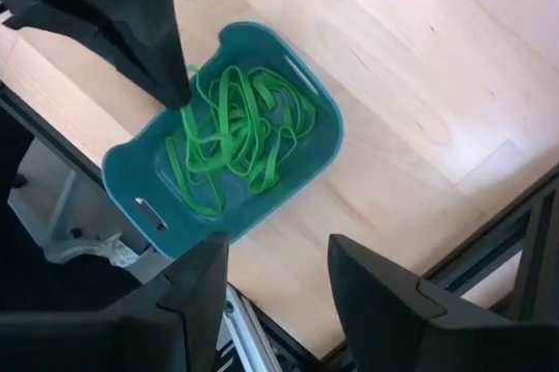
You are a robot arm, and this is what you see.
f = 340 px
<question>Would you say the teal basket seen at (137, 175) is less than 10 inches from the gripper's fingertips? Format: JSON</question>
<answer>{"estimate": true}</answer>
